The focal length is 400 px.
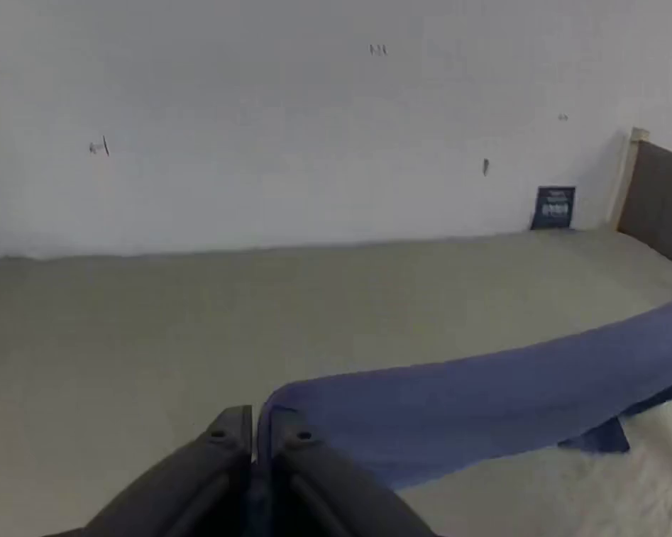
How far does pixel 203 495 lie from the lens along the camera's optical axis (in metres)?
0.072

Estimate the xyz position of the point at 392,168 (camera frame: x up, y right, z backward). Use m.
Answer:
(0.245, 0.145, -0.977)

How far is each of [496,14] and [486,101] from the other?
230mm

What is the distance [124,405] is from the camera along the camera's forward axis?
494 mm

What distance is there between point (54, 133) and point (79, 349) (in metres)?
0.513

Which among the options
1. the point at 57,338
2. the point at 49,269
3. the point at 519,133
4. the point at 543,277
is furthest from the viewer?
the point at 519,133

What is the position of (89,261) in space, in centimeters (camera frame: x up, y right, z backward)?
(1.1, -57.2, -81.8)

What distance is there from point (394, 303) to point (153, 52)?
28.19 inches

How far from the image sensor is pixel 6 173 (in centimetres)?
72.2

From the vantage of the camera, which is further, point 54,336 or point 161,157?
point 161,157

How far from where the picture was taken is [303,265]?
882 millimetres

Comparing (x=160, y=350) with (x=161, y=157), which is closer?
(x=160, y=350)

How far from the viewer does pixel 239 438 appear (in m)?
0.095

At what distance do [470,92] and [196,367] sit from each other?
0.885 meters

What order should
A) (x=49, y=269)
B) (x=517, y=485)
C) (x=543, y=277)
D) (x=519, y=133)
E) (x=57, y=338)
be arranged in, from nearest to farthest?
(x=517, y=485)
(x=57, y=338)
(x=49, y=269)
(x=543, y=277)
(x=519, y=133)

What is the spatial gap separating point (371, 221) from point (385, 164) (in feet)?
0.497

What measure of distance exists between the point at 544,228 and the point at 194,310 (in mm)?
1072

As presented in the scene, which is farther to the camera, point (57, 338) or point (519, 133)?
point (519, 133)

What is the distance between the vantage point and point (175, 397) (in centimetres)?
52.4

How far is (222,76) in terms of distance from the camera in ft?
2.518

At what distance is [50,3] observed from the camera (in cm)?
57.3

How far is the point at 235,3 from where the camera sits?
696 mm

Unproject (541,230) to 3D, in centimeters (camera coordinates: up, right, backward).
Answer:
(10.9, 64.4, -116.6)
